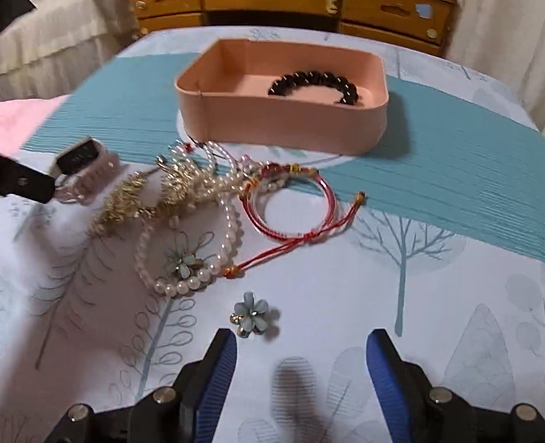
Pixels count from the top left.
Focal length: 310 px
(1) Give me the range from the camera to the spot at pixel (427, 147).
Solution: 248 millimetres
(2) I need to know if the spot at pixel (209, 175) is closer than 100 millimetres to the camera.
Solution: no
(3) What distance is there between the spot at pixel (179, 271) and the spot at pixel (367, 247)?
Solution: 116 millimetres
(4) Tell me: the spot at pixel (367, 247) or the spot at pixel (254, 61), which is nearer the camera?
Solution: the spot at pixel (367, 247)
